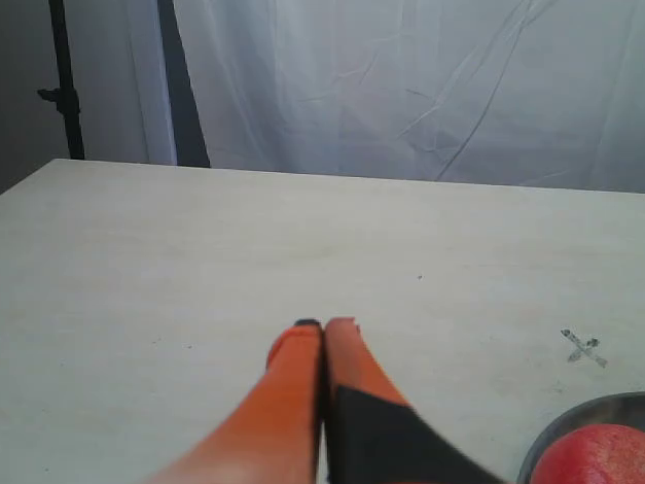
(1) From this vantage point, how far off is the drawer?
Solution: drawer not visible
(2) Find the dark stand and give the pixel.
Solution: <64, 89>
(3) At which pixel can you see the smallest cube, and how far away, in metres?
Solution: not found
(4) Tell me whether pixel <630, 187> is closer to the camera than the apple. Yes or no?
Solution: no
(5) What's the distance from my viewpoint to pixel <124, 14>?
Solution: 0.983 meters
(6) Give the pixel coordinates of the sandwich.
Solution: can't see any sandwich
